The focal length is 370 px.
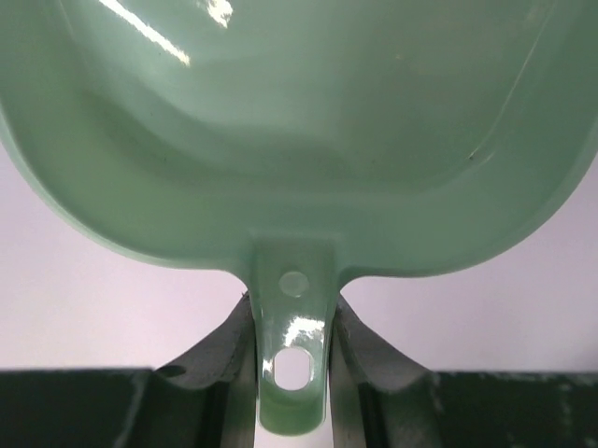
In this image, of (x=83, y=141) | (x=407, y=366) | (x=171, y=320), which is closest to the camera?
(x=407, y=366)

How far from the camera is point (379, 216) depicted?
0.120m

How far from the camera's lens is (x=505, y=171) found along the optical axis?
109 millimetres

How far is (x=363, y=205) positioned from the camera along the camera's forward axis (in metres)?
0.123

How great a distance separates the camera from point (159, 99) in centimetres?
11.3

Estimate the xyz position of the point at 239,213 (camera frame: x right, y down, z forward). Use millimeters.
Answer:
(-20, -4, 120)

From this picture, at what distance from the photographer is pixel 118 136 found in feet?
0.368

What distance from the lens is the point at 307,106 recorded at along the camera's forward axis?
0.379ft

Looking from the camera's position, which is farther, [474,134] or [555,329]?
[555,329]

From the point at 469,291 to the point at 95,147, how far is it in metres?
0.280

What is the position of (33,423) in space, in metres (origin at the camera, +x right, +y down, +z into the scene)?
(-0.024, 0.017, 0.032)

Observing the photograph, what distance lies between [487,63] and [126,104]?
0.357ft

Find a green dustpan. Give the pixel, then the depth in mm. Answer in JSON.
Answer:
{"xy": [299, 131], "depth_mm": 119}

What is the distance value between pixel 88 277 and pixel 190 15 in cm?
24.7

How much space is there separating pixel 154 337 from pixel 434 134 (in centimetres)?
28.0

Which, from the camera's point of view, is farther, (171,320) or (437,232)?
(171,320)

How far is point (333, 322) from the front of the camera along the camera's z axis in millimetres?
107

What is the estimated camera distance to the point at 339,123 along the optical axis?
0.387 feet
